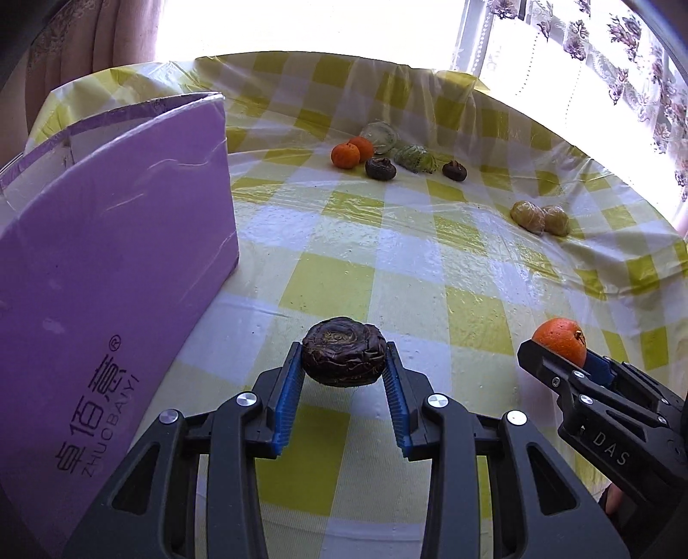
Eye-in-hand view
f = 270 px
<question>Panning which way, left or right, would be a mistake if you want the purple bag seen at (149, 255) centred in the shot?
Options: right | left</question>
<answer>right</answer>
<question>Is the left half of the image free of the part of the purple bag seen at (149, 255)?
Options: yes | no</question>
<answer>no</answer>
